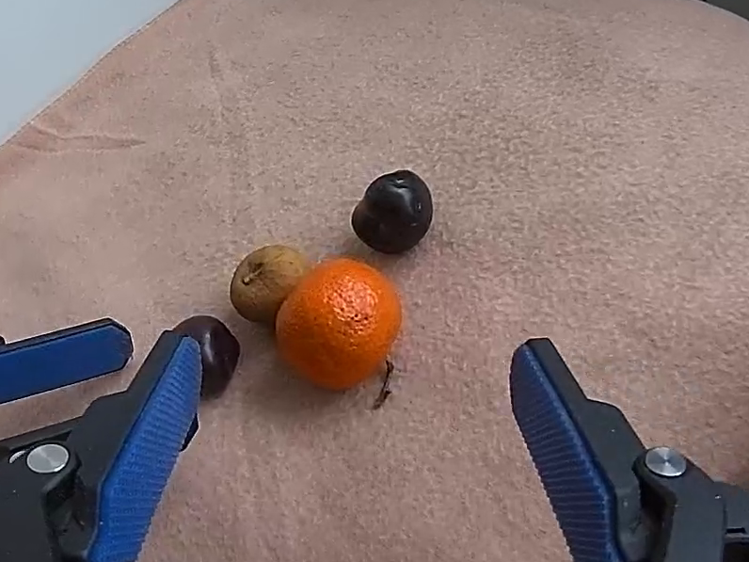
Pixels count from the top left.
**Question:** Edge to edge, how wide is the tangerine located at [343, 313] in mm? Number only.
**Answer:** 31

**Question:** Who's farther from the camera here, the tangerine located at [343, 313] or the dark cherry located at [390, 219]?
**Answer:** dark cherry

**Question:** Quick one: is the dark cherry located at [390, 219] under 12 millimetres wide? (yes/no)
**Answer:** no

